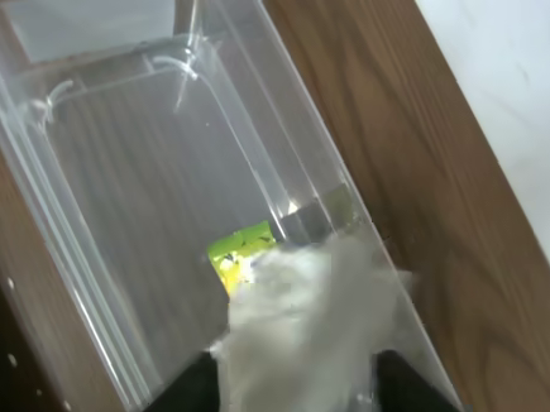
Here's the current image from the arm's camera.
Operator: Right or left: which way to slide the gripper toward the yellow-green wrapper at [238, 250]?
Robot: Left for the yellow-green wrapper at [238, 250].
Operator: How far forward is the yellow-green wrapper at [238, 250], measured from the fingertips along where the gripper points? Use millimeters.
Robot: 149 millimetres along the approach axis.
